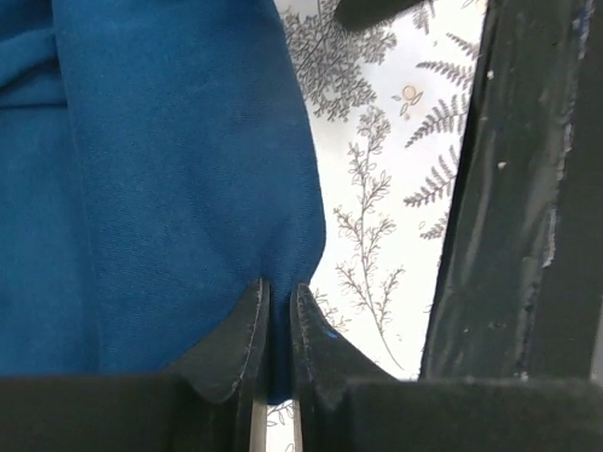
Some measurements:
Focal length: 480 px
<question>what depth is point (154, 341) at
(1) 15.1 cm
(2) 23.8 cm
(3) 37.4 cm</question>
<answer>1</answer>
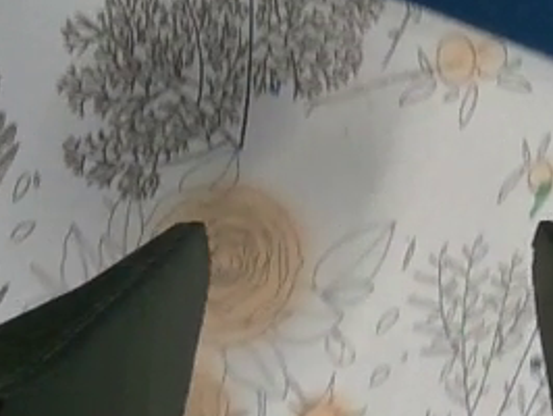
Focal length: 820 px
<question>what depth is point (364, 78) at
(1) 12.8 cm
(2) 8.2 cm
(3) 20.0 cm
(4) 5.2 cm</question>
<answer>3</answer>
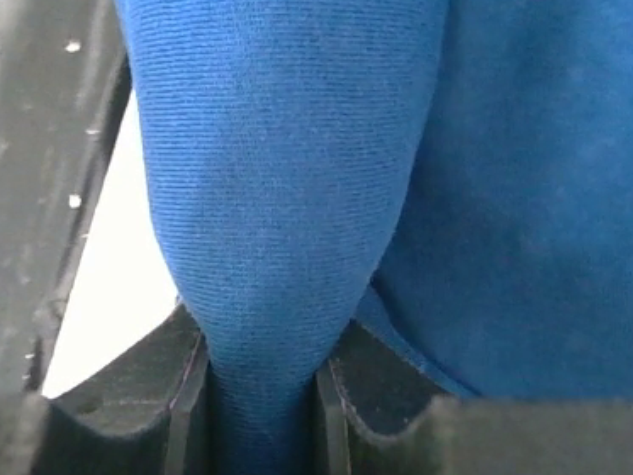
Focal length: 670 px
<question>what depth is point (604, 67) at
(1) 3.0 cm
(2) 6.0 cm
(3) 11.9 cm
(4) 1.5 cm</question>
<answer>3</answer>
